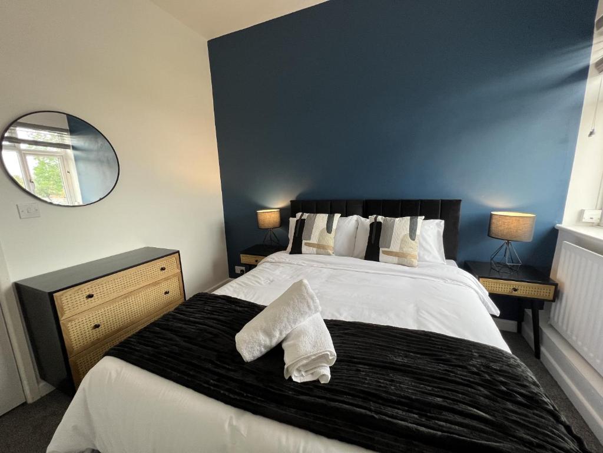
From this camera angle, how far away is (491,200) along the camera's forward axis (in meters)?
2.12

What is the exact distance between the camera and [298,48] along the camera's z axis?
255 cm

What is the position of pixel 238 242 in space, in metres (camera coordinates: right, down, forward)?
(-0.85, 0.22, 3.33)

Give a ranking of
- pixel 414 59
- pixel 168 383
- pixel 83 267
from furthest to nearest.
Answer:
pixel 414 59 > pixel 83 267 > pixel 168 383

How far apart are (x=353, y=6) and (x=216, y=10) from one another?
1343mm

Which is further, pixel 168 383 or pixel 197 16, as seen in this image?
pixel 197 16

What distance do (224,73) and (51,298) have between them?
9.05 feet

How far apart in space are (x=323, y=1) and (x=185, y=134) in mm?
1926

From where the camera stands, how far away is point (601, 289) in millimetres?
1410

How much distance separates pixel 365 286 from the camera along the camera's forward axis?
1.61 metres

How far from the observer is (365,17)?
2254 mm

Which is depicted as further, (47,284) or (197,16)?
(197,16)

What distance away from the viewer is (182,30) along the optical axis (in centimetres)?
262

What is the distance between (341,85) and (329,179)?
916 millimetres

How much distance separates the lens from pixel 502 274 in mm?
1900

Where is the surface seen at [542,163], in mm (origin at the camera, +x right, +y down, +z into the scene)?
(1922, -501, 1959)

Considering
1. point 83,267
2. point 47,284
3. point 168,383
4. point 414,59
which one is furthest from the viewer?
point 414,59

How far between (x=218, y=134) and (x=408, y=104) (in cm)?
223

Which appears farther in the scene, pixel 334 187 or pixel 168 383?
pixel 334 187

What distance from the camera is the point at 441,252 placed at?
2057 mm

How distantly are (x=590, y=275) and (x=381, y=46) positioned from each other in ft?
7.66

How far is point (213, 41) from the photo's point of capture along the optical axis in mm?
2912

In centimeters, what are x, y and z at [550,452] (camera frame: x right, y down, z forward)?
(65, 59, 64)
